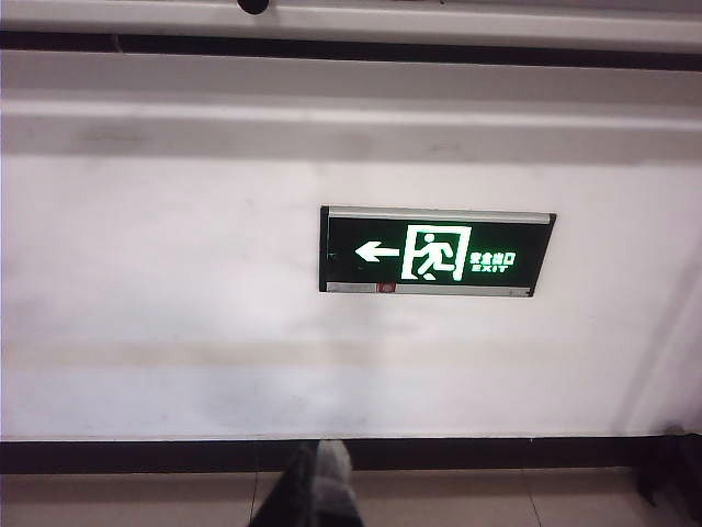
Q: Depth-wise, which is further back, the surface at (51, 323) or the surface at (643, 489)?
A: The surface at (643, 489).
Q: How far away does the sign seen at (437, 254) sit from the point where this was shot? A rough figure will do.
A: 32 in.
Q: depth of the surface at (602, 340)
A rough figure will do.
A: 37 in.
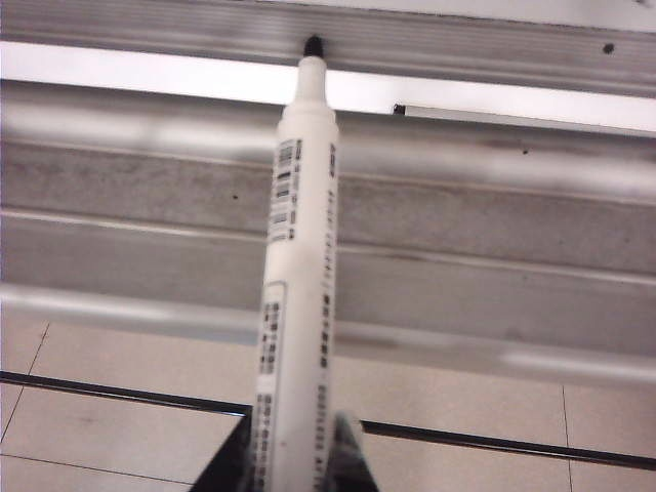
Q: Depth-wise, which is further back, the tray seen at (492, 236) or the marker seen at (298, 288)?
A: The tray.
Q: How far away does the surface at (301, 467) sit from the point where this was shot? A rough figure will do.
A: 3 in.
Q: depth of the surface at (55, 45)
A rough figure will do.
A: 5 in.
